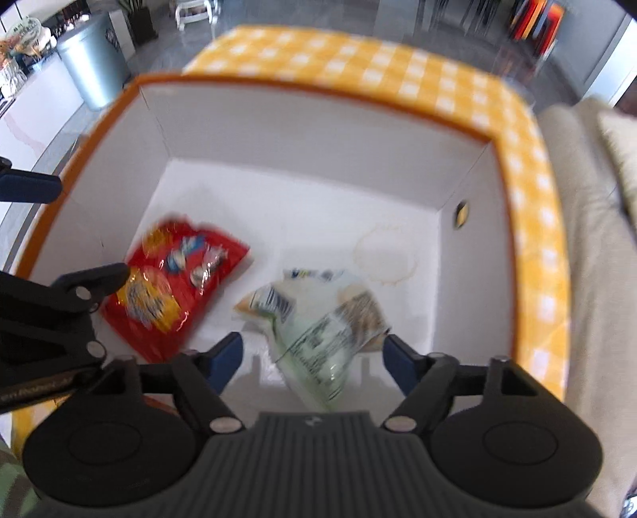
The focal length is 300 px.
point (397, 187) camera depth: 254 mm
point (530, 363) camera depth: 225 mm
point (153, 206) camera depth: 261 mm
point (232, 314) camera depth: 231 mm
